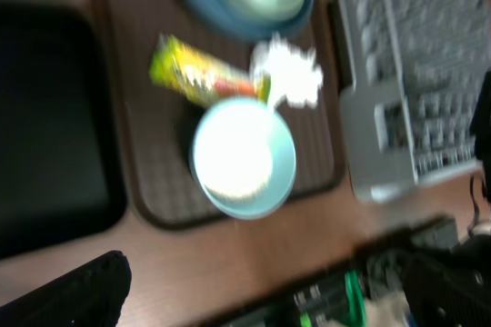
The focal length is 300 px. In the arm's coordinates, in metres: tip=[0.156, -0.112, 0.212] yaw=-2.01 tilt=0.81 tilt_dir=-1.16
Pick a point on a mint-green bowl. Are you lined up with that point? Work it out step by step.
Mint-green bowl: at (244, 112)
Where the gripper would land if lowered straight down: (128, 220)
Error right in the picture ≈ 0.106 m
Error up in the picture ≈ 0.117 m
Picture right, in the arm's axes = (cos(yaw), sin(yaw)) = (cos(-2.01), sin(-2.01)) = (-0.425, -0.905)
Picture up, in the arm's axes = (-sin(yaw), cos(yaw)) = (0.905, -0.425)
Move = error right × picture right + error up × picture up = 0.106 × (-0.425, -0.905) + 0.117 × (0.905, -0.425) = (0.061, -0.146) m
Goal = tip + move = (0.156, -0.112) + (0.061, -0.146) = (0.217, -0.258) m
Distance to move = √(0.061² + (-0.146)²) = 0.158 m
Lined up (within 0.02 m)? 0.158 ≥ 0.02, so no
